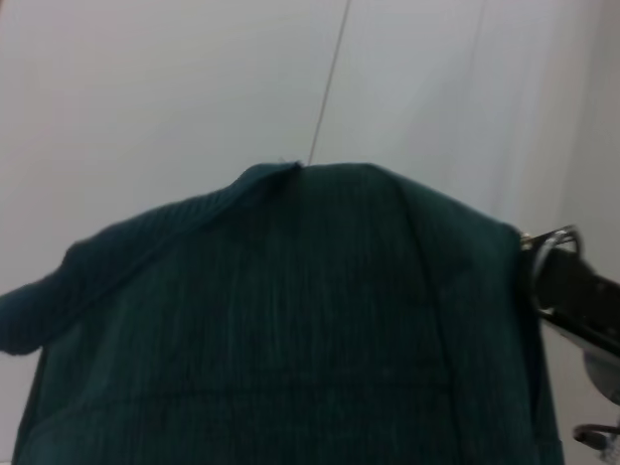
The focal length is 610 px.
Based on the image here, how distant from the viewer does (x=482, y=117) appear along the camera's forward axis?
1108 mm

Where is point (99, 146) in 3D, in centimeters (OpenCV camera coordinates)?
(-16.8, -6.9, 49.2)

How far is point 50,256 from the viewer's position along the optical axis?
47.2cm

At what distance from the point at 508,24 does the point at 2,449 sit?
1.057 metres

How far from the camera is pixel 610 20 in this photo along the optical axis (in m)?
1.631

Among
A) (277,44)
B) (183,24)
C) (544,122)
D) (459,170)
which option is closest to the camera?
(183,24)

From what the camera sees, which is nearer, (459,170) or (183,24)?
(183,24)

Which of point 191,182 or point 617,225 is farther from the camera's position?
point 617,225

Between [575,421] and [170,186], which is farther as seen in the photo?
[575,421]

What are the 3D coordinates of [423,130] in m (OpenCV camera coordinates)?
(0.172, -0.155, 0.935)

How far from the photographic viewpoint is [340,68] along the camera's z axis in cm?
74.3

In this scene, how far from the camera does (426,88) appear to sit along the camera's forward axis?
0.922m

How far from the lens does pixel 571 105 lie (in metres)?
1.547

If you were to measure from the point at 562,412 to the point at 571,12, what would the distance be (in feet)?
3.086

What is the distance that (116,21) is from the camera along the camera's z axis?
0.488m

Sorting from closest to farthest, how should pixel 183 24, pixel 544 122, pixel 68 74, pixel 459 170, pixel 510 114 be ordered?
pixel 68 74 < pixel 183 24 < pixel 459 170 < pixel 510 114 < pixel 544 122

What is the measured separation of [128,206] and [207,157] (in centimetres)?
10.0

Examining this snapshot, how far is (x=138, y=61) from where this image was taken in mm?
511

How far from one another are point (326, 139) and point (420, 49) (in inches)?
10.05

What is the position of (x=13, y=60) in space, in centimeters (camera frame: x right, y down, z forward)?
(-20.5, -11.9, 42.7)

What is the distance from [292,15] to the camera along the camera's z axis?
0.657 meters

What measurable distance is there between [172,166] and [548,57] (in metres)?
1.068

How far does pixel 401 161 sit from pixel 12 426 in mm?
611
